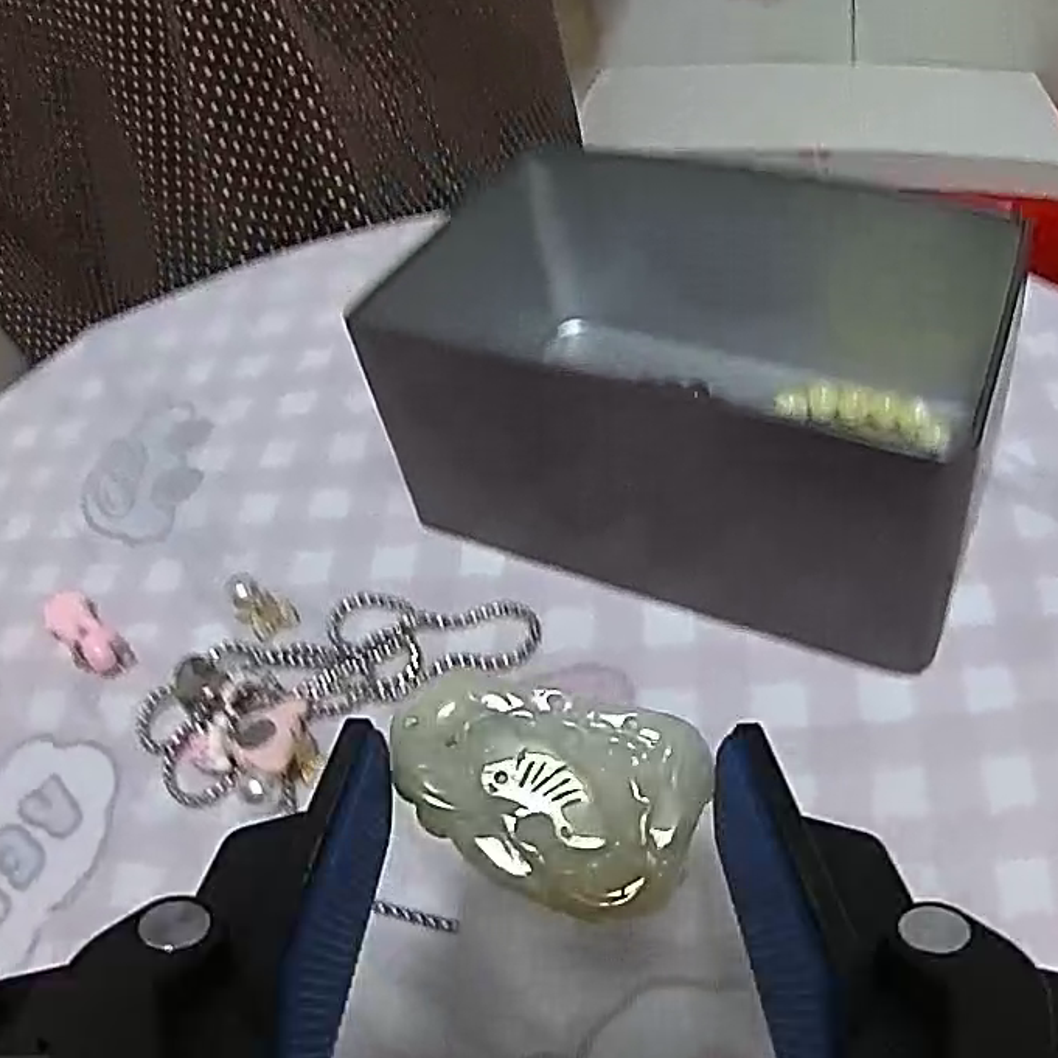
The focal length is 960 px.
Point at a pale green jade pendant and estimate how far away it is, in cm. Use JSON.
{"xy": [552, 803], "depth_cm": 12.4}
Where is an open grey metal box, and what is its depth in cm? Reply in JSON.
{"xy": [692, 429], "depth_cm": 18.4}
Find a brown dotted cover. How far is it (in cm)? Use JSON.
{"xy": [241, 41], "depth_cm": 58.0}
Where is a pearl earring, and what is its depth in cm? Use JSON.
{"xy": [264, 605], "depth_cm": 25.1}
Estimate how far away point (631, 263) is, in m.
0.280
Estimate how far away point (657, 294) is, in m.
0.283
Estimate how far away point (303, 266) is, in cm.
37.4
